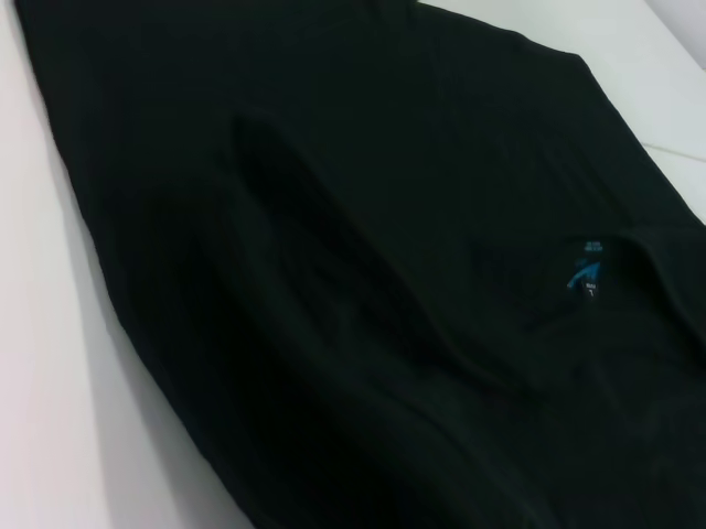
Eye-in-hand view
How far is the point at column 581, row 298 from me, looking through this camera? 371 millimetres
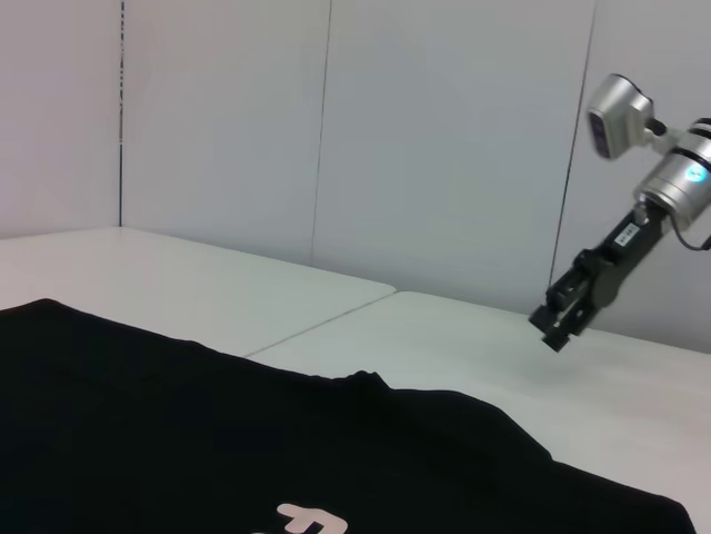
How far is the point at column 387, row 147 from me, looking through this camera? 920 millimetres
